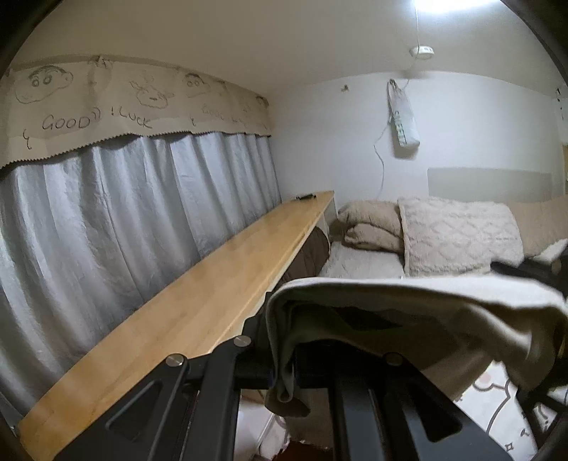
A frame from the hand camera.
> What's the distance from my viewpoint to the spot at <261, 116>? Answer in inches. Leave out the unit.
41.0
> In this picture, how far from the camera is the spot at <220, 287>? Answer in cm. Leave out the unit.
41.4
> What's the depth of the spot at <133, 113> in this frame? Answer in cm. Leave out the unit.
39.7
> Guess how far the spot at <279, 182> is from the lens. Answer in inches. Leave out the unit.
50.3
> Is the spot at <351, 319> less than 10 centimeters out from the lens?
Yes
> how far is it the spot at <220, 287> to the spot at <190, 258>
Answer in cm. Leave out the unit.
27.4
